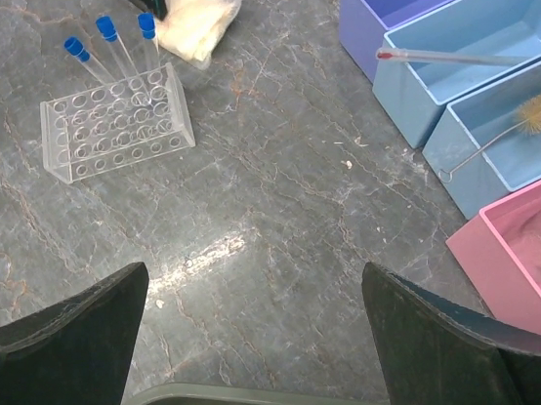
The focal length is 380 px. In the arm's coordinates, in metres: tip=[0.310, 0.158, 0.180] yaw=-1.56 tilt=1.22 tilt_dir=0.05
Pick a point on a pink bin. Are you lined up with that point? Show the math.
Pink bin: at (507, 287)
Spot straight below the gripper: (278, 318)
Offset right in the picture ≈ 0.152 m
Offset up in the picture ≈ 0.010 m
Picture right, in the arm's axes = (cos(yaw), sin(yaw)) = (cos(-1.56), sin(-1.56)) = (0.011, -1.000)
Picture up, in the arm's axes = (-sin(yaw), cos(yaw)) = (1.000, 0.011)
Move = offset right × picture right + offset up × picture up = 0.152 × (0.011, -1.000) + 0.010 × (1.000, 0.011) = (0.012, -0.152) m
Goal = tip + move = (0.310, 0.158) + (0.012, -0.152) = (0.322, 0.006) m
Length of the move = √(0.012² + (-0.152)²) = 0.152 m
Lined up (within 0.02 m)? 0.152 ≥ 0.02, so no
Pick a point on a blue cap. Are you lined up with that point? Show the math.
Blue cap: at (72, 44)
Spot straight below the gripper: (278, 318)
Offset right in the picture ≈ -0.156 m
Offset up in the picture ≈ 0.210 m
Picture right, in the arm's axes = (cos(yaw), sin(yaw)) = (cos(-1.56), sin(-1.56)) = (0.011, -1.000)
Picture up, in the arm's axes = (-sin(yaw), cos(yaw)) = (1.000, 0.011)
Move = offset right × picture right + offset up × picture up = -0.156 × (0.011, -1.000) + 0.210 × (1.000, 0.011) = (0.208, 0.158) m
Goal = tip + move = (0.310, 0.158) + (0.208, 0.158) = (0.518, 0.316) m
Length of the move = √(0.208² + 0.158²) = 0.261 m
Lined up (within 0.02 m)? 0.261 ≥ 0.02, so no
